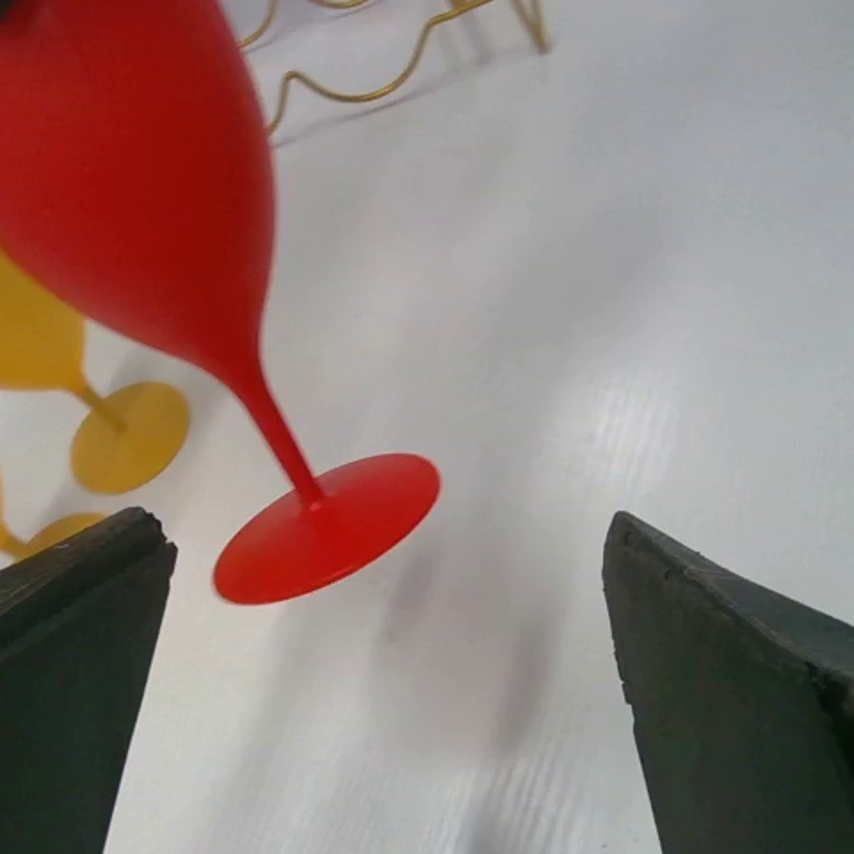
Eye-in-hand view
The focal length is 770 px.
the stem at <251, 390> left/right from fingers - 1.4 inches left
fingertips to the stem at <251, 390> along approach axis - 2.2 inches
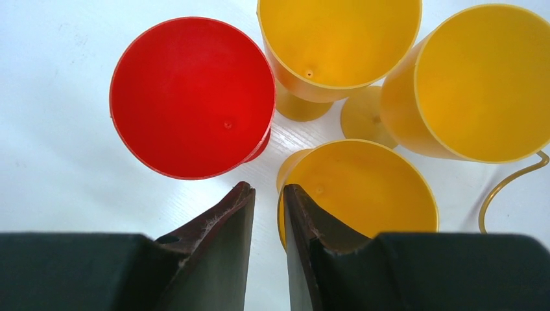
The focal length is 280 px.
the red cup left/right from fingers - 1.4 inches left
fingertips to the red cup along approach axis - 2.6 inches
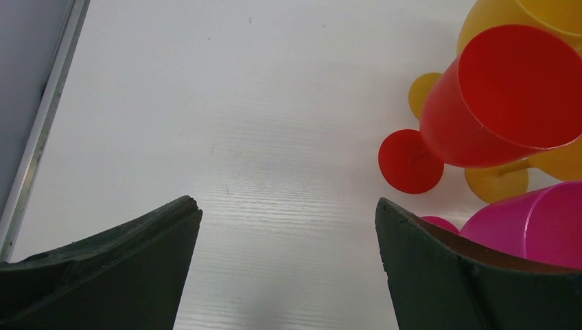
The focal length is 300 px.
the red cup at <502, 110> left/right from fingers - 6.1 inches right
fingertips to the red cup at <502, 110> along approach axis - 3.5 inches
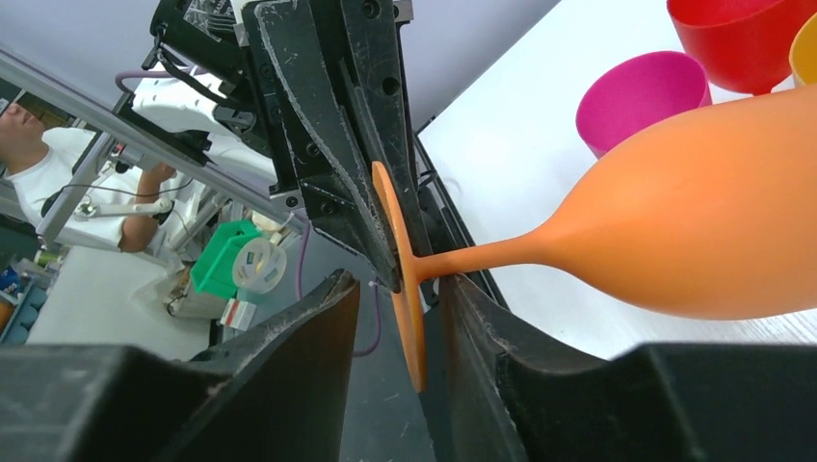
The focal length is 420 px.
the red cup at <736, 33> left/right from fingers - 8.5 inches right
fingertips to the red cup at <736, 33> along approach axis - 7.3 inches
